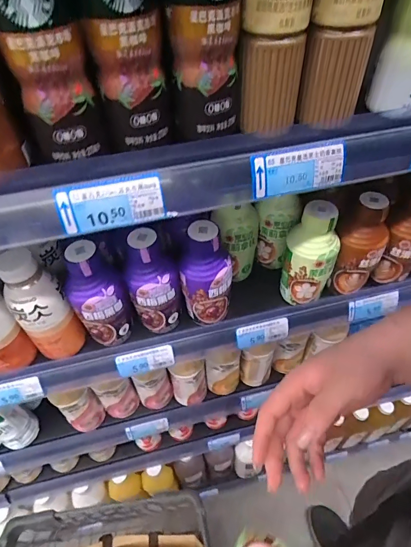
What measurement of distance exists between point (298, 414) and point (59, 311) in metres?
0.29

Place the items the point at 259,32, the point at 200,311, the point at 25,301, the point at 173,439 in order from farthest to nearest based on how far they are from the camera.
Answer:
the point at 173,439 > the point at 200,311 > the point at 25,301 > the point at 259,32

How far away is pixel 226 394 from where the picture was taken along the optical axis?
2.343ft

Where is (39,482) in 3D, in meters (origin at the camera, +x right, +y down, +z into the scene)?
(-0.393, 0.494, 0.858)

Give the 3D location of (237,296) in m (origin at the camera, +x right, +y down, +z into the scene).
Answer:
(0.053, 0.038, 0.602)

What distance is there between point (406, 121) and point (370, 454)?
4.151ft

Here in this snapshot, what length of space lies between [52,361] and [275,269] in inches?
13.75

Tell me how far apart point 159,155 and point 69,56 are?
0.290ft

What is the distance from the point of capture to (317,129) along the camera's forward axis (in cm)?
30.4

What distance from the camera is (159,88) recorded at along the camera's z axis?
268 mm

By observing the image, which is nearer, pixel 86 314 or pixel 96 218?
pixel 96 218

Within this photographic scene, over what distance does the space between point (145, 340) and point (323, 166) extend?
319 millimetres

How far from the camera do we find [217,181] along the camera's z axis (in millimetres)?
311

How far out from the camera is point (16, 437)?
62.8 cm

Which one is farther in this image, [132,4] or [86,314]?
[86,314]

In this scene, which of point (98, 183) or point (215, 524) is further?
point (215, 524)

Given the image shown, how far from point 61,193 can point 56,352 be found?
0.871ft

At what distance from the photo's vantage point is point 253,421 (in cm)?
91.3

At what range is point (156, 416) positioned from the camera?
0.70 metres

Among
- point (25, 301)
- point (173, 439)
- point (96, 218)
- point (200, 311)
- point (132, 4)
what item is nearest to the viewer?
point (132, 4)

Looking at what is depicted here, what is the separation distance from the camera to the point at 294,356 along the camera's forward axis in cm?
69.5

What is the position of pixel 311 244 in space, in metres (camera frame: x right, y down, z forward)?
(0.128, -0.036, 0.440)

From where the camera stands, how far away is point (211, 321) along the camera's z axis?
1.634 ft
